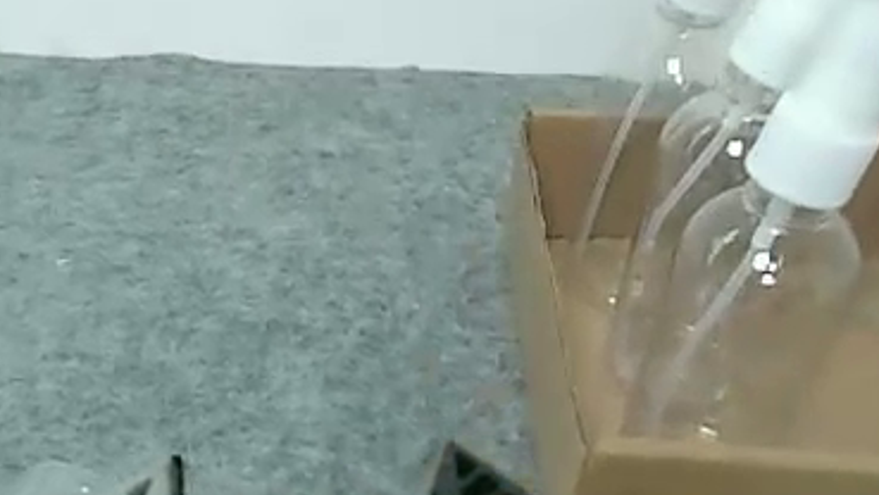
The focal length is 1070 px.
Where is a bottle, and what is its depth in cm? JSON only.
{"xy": [768, 265], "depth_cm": 25.3}
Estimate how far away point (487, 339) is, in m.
0.368
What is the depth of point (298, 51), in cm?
50.4
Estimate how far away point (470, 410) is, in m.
0.344
